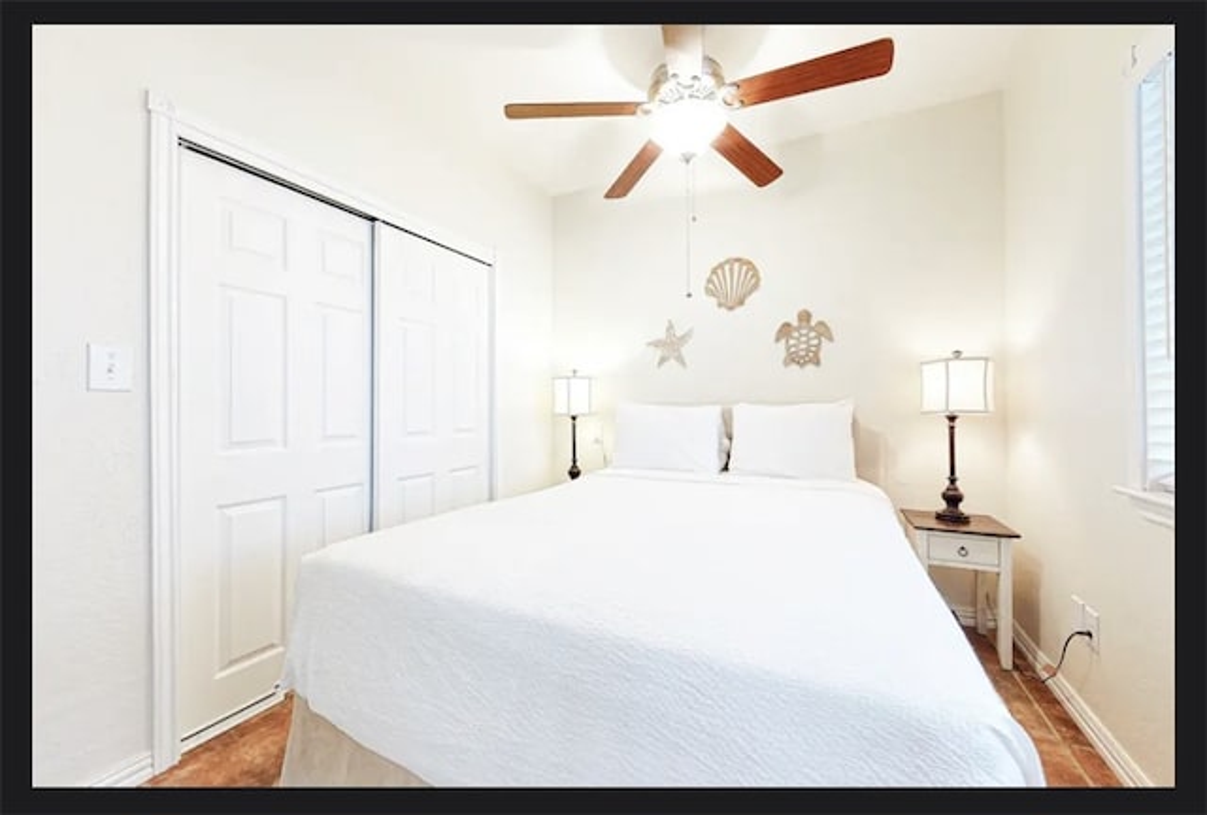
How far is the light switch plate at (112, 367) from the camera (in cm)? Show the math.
Opposite edges: (109, 345), (109, 392)
Actual span ≈ 13.5 cm
Span in pixels = 392 - 345 = 47 px
Focal length ≈ 490 px
Depth = focal length * actual span / span in pixels = 490 * 13.5 / 47 = 140.7 cm
